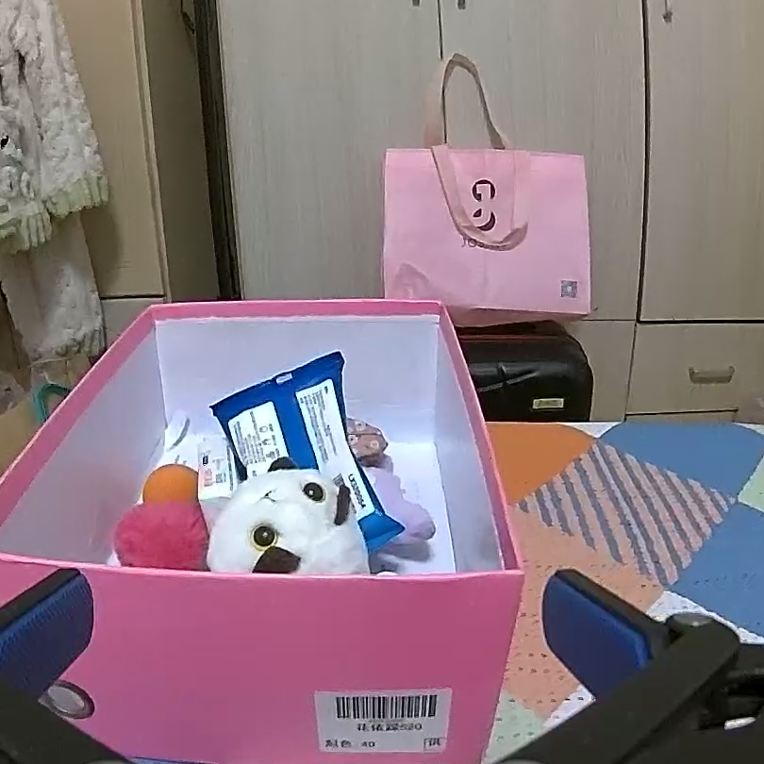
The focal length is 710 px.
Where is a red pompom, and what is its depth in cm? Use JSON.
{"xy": [157, 534], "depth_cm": 36.7}
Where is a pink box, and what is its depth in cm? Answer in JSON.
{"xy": [220, 670], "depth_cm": 23.9}
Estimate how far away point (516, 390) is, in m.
0.987
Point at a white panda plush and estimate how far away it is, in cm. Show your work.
Pixel: (289, 521)
Opposite edges: (218, 514), (355, 517)
Size in the image = √((355 − 218)² + (517 − 514)²) = 137 px
Real size ≈ 5.8 cm
Depth = focal length × real size ÷ size in the image = 710 × 5.8 ÷ 137 = 30.1 cm
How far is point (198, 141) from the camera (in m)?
1.349
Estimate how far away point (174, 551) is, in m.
0.362
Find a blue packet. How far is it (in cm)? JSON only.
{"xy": [289, 414], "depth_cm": 40.6}
